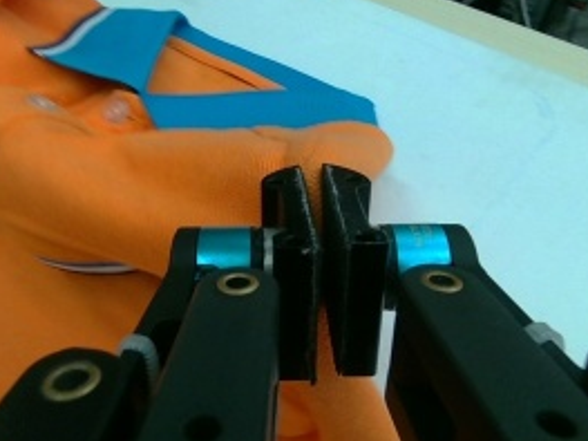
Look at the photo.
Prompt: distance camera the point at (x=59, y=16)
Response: 27.1 cm

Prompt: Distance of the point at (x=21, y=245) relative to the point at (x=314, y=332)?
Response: 18.7 cm

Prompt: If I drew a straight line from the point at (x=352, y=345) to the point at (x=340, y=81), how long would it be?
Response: 24.9 cm

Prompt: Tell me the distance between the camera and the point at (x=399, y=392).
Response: 7.9 cm

